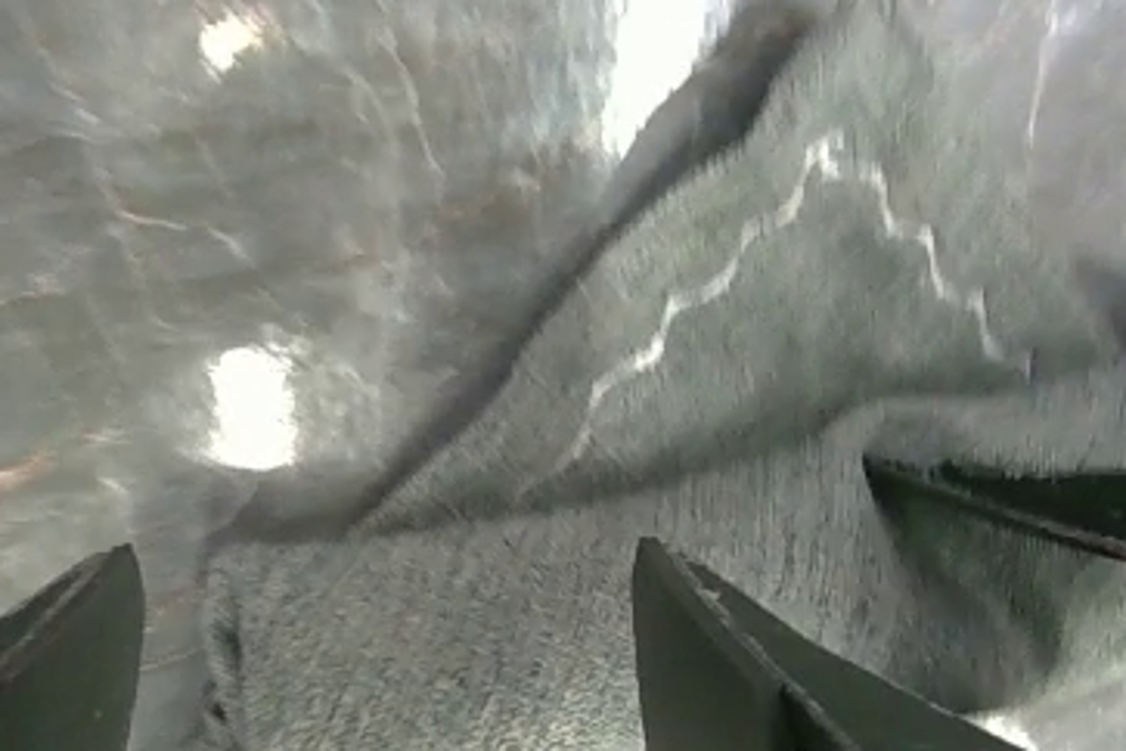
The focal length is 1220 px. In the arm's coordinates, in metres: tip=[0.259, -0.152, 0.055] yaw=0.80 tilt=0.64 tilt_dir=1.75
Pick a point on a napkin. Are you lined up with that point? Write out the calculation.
Napkin: pixel (414, 737)
Going straight down, the gripper lands at: (268, 445)
Offset right in the image ≈ 0.011 m
Offset up in the image ≈ -0.036 m
Image right, in the arm's axes = (cos(yaw), sin(yaw)) = (cos(0.80), sin(0.80)) = (0.697, 0.717)
Image up, in the arm's axes = (-sin(yaw), cos(yaw)) = (-0.717, 0.697)
Move = offset right × image right + offset up × image up = 0.011 × (0.697, 0.717) + (-0.036) × (-0.717, 0.697) = (0.033, -0.017) m
Goal = tip + move = (0.259, -0.152) + (0.033, -0.017) = (0.292, -0.169) m
Length of the move = √(0.033² + (-0.017)²) = 0.037 m
Lined up (within 0.02 m)? 0.037 ≥ 0.02, so no
